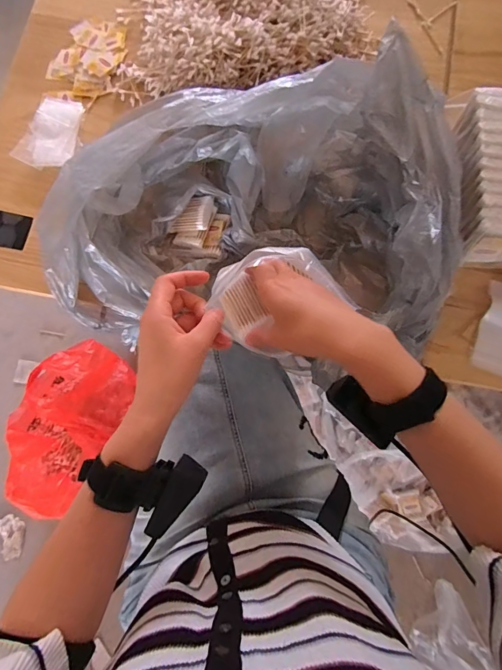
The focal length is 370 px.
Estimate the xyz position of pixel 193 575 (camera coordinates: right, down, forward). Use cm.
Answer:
(-6.2, 25.5, 39.5)

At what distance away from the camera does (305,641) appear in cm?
26.0

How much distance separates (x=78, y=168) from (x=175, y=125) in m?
0.147

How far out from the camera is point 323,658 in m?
0.239

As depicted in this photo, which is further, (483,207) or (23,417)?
(23,417)

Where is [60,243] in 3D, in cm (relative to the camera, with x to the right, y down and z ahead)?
(-25.9, -12.4, 50.0)

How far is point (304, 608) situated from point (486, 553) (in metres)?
0.141

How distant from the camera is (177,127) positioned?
0.514 m

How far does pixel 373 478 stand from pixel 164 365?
0.776 m

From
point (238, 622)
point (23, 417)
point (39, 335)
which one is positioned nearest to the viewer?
point (238, 622)

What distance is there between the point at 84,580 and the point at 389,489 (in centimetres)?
79.0

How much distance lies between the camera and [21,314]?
1.063 m

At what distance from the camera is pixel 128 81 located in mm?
637

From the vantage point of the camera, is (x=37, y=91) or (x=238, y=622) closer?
(x=238, y=622)

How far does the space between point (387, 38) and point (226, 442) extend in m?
0.548

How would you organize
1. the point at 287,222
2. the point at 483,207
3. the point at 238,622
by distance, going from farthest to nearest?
the point at 287,222
the point at 483,207
the point at 238,622

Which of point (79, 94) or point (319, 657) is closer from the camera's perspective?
point (319, 657)

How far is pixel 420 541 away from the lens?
34.84 inches

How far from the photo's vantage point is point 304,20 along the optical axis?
23.23 inches

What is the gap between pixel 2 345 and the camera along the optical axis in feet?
3.457

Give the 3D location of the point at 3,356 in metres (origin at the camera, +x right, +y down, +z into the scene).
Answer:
(-0.711, 0.063, 1.050)

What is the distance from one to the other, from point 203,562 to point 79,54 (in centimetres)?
80.7

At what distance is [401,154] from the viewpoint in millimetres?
467
